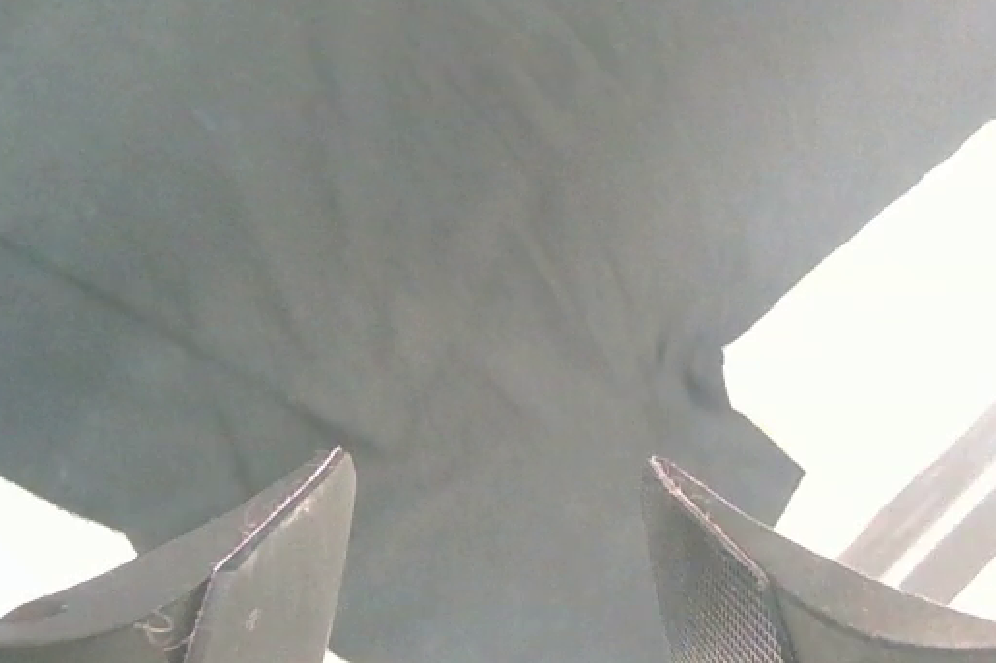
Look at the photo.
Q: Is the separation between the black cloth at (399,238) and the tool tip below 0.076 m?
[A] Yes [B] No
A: B
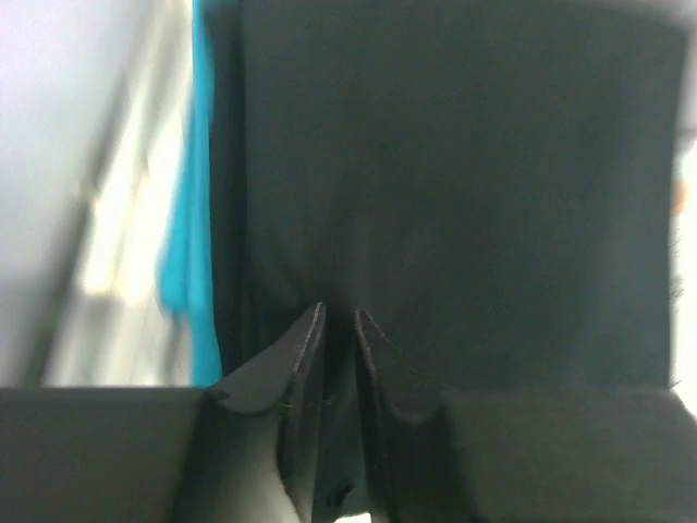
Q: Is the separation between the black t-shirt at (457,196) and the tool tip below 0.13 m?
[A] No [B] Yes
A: B
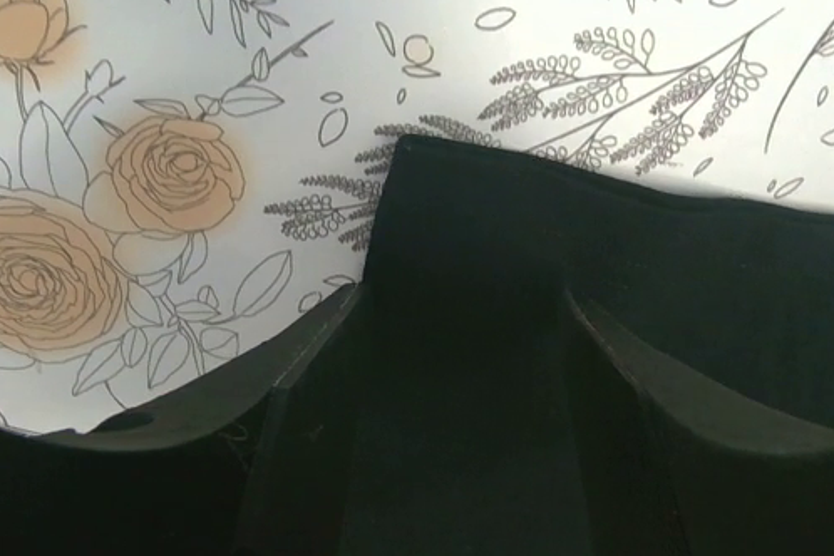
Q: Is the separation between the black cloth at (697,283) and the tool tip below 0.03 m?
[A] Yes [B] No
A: B
